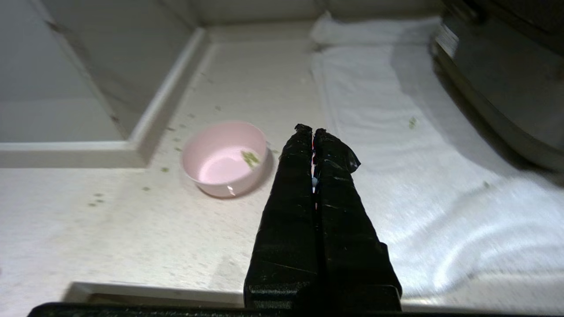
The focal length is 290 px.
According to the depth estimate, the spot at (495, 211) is 12.8 inches from the camera.
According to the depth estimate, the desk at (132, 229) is 14.8 inches from the camera.
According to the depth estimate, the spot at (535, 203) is 12.9 inches from the camera.
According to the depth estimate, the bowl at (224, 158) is 17.1 inches from the camera.
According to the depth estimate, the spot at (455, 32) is 16.3 inches from the camera.
